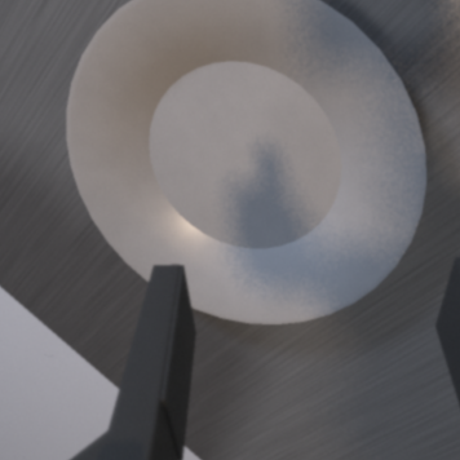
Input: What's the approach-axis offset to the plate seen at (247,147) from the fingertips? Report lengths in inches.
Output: ~5.1 inches
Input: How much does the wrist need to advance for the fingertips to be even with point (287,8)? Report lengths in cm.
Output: ~12.8 centimeters
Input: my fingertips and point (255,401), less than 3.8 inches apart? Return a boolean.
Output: False
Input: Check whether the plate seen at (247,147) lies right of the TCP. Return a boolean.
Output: False
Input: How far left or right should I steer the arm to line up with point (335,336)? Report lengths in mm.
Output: Right 27 millimeters
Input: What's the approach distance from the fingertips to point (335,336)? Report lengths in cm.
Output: ~9.4 centimeters
